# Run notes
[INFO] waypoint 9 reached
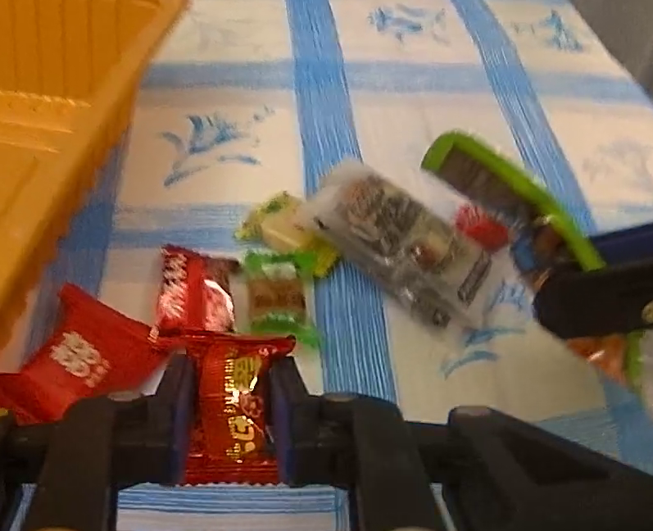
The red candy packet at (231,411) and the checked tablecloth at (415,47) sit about 11in from each other.
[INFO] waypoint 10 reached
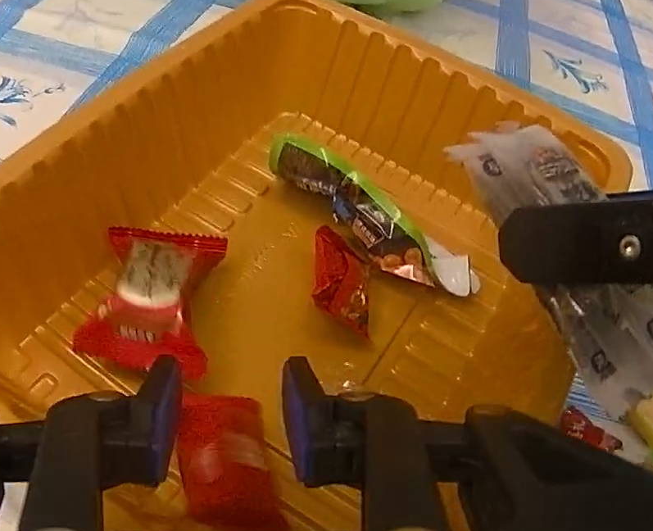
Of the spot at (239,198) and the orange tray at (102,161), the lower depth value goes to the orange tray at (102,161).
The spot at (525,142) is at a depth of 6in.
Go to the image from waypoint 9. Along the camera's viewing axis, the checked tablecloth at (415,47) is 14in out.
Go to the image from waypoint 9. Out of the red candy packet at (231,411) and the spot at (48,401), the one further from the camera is the spot at (48,401).
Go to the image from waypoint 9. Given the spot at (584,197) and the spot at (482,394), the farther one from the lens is the spot at (584,197).
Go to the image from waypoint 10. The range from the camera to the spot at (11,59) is 13in.
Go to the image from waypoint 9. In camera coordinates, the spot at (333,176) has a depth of 10in.
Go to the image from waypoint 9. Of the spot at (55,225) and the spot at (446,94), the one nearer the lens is the spot at (55,225).
